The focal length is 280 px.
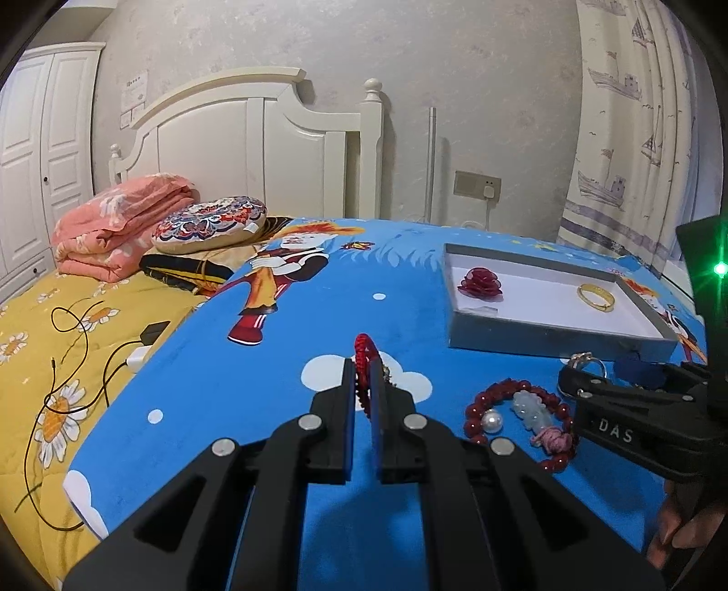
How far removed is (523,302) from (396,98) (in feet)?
2.86

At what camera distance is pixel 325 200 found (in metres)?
0.97

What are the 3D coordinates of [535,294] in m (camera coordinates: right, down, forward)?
(0.206, -0.006, 0.291)

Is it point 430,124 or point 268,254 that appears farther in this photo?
point 430,124

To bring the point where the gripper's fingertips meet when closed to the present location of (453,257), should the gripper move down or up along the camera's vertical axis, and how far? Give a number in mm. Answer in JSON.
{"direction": "up", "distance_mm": 89}

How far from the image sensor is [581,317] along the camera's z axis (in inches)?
9.79

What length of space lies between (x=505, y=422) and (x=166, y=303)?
2.341 feet

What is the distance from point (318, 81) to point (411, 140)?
41.7 cm

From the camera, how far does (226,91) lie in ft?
2.57

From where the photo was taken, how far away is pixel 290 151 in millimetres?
897

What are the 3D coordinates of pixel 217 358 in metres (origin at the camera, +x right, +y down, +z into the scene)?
(-0.114, 0.046, 0.195)

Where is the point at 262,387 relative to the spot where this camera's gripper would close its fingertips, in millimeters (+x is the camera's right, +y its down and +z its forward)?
(-68, 25, 44)

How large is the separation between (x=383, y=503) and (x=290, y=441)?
82mm

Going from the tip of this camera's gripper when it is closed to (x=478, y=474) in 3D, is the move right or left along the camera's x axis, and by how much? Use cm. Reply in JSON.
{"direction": "right", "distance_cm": 3.0}

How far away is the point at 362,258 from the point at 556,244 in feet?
1.46

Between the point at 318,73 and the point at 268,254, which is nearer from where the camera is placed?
the point at 268,254

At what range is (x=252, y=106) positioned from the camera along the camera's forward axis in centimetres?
81.8

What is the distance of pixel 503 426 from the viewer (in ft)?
0.48

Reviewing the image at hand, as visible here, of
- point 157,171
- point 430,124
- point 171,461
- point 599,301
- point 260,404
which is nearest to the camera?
point 171,461

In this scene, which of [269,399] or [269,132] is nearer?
[269,399]

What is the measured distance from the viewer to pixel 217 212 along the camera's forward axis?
2.207 ft

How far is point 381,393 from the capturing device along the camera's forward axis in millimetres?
89

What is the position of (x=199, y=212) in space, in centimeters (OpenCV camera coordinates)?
(-48.1, -25.6, 69.9)

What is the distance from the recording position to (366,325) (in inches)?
9.47

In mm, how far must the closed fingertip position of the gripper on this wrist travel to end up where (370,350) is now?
12

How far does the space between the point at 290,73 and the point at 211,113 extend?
0.39 metres

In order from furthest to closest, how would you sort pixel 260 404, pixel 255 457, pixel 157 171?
pixel 157 171 > pixel 260 404 > pixel 255 457
